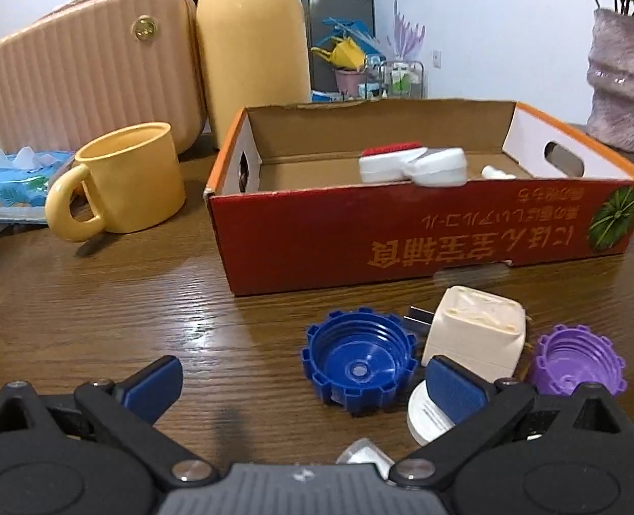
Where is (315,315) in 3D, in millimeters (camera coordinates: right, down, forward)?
(-1, 33, 218)

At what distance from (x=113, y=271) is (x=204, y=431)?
16.6cm

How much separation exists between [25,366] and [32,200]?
0.21m

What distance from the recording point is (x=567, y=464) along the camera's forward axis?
52 mm

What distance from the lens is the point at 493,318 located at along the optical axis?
0.511 ft

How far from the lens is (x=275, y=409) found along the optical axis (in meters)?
0.17

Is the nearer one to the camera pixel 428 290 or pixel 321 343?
pixel 321 343

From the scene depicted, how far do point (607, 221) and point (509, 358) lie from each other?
6.60 inches

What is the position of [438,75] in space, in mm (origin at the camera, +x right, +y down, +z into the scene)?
(600, -891, 1663)

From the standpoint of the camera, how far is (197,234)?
11.84 inches

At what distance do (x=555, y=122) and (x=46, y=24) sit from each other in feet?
1.92

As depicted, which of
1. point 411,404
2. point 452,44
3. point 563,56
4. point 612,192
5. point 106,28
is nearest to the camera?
point 411,404

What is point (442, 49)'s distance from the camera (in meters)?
1.55

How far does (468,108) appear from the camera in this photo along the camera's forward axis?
15.41 inches

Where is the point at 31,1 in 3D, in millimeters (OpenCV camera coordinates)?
(-1931, -1776, 1611)

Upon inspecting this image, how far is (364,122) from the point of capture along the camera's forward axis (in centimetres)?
39.5

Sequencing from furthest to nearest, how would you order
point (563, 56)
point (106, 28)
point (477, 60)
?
1. point (477, 60)
2. point (563, 56)
3. point (106, 28)

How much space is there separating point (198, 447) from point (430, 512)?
0.437 feet

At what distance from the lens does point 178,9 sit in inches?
13.98

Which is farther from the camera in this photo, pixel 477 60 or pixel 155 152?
pixel 477 60

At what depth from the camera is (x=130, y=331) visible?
21.3cm

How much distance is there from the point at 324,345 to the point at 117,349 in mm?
123

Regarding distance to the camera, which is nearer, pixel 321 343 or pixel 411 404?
pixel 411 404
